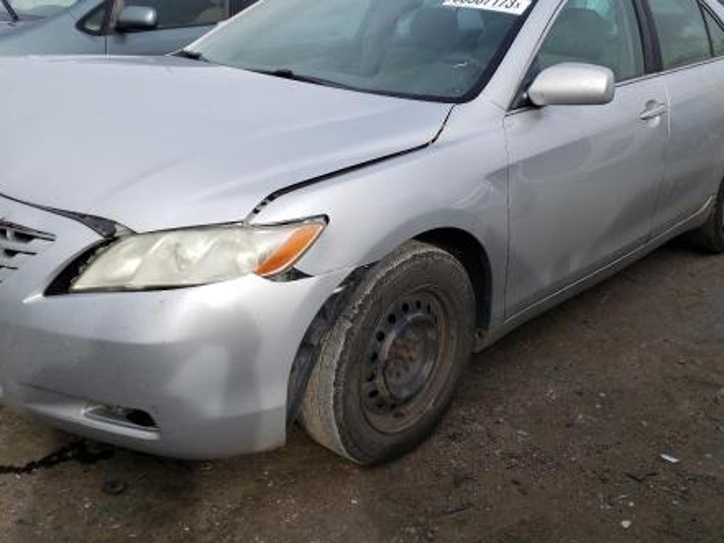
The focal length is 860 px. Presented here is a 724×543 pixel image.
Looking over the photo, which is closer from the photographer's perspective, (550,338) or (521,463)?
(521,463)

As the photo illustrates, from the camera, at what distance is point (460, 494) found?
2679 mm

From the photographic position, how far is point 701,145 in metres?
4.12

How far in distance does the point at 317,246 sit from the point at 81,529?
106cm

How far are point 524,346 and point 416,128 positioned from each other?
55.4 inches

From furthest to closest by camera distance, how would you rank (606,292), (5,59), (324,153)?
(606,292)
(5,59)
(324,153)

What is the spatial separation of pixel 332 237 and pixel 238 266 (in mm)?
273

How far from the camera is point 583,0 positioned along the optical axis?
11.3 ft

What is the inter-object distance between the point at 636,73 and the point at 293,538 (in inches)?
96.2

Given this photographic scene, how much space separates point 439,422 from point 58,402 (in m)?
1.26

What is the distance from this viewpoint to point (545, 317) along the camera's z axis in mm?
4006

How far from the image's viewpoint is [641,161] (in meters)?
3.60

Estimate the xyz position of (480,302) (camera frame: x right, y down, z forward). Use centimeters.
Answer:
(41, 11, 300)

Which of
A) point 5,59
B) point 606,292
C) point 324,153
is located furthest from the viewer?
point 606,292

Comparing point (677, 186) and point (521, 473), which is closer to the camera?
point (521, 473)

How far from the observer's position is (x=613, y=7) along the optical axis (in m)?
3.66

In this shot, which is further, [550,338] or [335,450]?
[550,338]

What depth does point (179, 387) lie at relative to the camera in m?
2.21

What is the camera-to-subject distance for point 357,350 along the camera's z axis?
2.49 m

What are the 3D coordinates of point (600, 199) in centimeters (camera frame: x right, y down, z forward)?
(95, -29, 338)

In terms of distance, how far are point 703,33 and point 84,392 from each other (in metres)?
3.57

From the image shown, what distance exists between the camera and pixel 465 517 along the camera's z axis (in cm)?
258

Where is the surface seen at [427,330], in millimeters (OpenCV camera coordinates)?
(214, 192, 2801)
